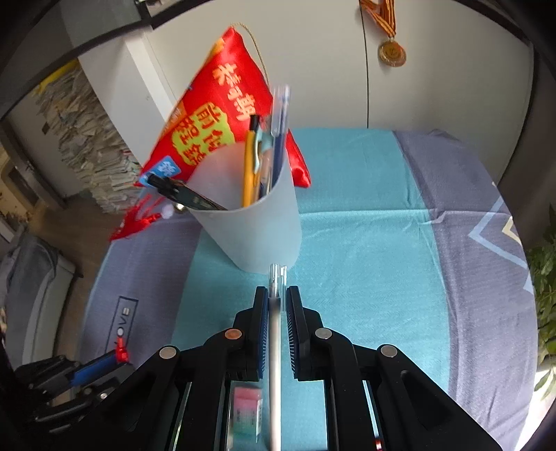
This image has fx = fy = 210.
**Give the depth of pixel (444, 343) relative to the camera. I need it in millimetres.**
roughly 118 mm

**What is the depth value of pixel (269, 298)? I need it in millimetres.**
roughly 125 mm

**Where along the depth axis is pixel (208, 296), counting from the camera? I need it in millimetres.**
roughly 191 mm

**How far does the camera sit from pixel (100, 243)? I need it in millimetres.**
roughly 1151 mm

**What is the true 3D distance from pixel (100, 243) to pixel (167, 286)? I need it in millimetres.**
roughly 1473 mm

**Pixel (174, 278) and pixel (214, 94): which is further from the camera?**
pixel (174, 278)

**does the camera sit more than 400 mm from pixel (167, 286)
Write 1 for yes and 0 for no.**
0

